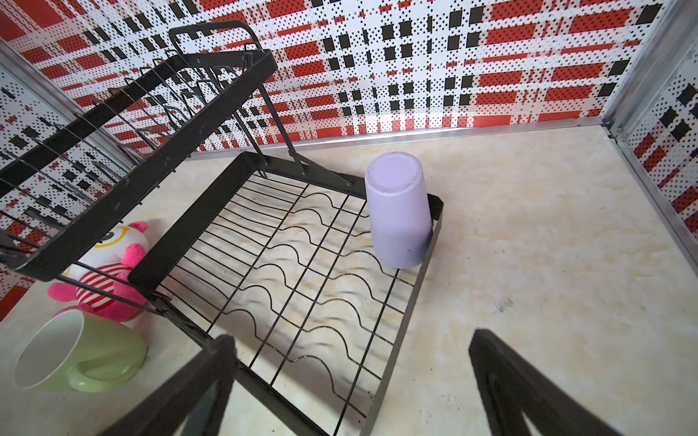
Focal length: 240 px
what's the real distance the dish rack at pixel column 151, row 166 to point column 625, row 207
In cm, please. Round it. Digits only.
57
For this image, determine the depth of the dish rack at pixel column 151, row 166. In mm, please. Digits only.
196
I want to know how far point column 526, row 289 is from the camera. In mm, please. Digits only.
311
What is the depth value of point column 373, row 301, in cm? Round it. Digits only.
33
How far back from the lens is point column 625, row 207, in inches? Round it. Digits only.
14
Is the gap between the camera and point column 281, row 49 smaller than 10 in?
Nope
